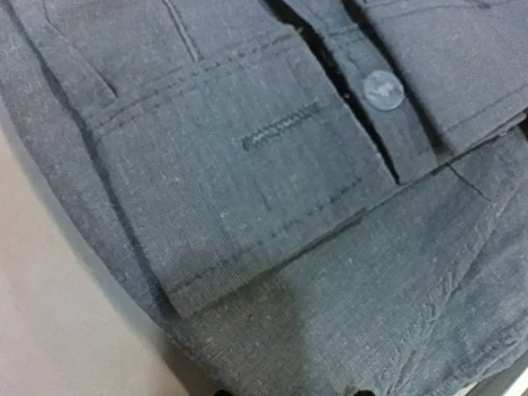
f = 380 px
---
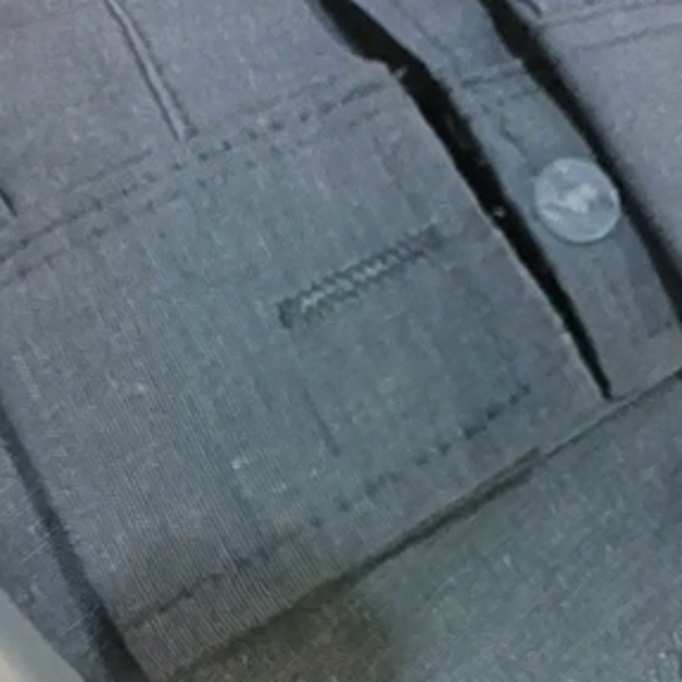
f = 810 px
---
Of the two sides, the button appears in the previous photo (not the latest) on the right.
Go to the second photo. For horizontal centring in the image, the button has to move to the left.
